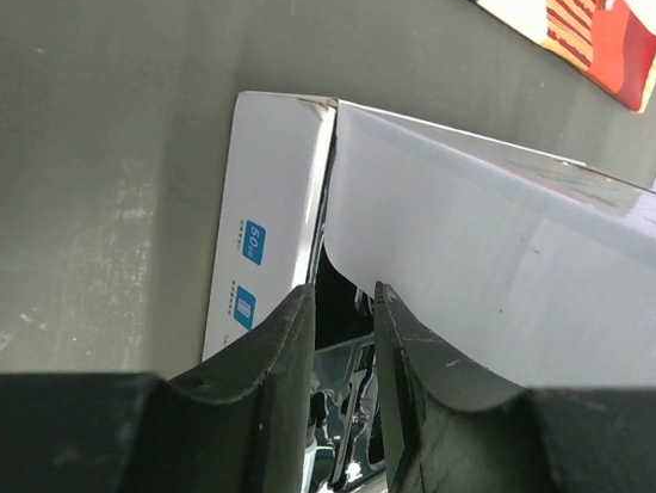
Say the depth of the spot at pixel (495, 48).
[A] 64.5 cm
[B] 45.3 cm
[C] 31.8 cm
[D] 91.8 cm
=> C
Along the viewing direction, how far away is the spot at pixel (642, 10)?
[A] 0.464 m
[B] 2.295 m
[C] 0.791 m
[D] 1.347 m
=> A
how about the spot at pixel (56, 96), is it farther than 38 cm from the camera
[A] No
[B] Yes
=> A
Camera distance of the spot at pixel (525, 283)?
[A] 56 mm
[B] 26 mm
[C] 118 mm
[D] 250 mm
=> C
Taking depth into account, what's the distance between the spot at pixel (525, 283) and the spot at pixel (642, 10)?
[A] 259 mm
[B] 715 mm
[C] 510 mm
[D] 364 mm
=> C
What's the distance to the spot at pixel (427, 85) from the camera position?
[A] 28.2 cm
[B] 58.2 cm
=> A
